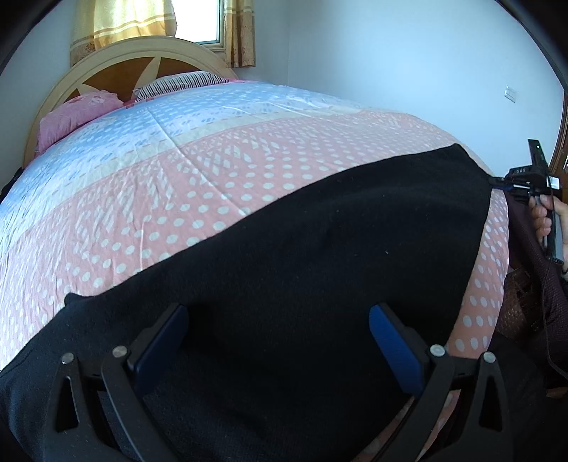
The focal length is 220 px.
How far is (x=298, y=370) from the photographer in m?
0.090

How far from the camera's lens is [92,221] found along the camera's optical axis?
17.3cm

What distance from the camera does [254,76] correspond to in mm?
1595

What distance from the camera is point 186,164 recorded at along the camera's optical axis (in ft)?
0.805

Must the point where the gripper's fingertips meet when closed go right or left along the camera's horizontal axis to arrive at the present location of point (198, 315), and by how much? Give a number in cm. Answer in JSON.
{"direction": "left", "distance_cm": 4.2}

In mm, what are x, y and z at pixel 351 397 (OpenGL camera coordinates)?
(35, -73, -79)

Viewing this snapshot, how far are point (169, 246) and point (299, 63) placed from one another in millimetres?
2279

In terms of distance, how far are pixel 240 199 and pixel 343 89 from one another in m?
1.846

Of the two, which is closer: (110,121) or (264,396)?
(264,396)

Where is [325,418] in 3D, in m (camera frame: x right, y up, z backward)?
(0.022, -0.080, -0.073)

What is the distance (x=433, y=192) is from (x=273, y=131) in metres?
0.255

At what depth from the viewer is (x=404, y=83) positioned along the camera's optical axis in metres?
1.012

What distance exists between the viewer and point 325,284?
117 mm

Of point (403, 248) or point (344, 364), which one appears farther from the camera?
point (403, 248)

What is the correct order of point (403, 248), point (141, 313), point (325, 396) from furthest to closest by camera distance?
point (403, 248) → point (141, 313) → point (325, 396)

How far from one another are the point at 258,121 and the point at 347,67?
5.269 ft

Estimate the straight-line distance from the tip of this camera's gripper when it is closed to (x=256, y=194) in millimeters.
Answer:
102

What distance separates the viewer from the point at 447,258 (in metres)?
0.121

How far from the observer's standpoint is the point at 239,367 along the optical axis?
3.58 inches

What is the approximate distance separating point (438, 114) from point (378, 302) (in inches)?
61.78

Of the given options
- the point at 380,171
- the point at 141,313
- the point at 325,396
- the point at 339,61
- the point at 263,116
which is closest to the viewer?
the point at 325,396

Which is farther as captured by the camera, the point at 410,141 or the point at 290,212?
the point at 410,141

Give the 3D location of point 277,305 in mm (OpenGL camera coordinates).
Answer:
(0, -33, -110)

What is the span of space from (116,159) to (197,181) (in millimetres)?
216

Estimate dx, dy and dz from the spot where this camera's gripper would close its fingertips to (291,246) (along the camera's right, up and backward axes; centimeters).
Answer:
(0.9, 3.2, -0.2)

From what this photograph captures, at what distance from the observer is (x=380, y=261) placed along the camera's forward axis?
4.90 inches

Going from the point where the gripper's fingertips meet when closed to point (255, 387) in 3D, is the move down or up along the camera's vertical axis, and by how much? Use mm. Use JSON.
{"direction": "down", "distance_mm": 33}
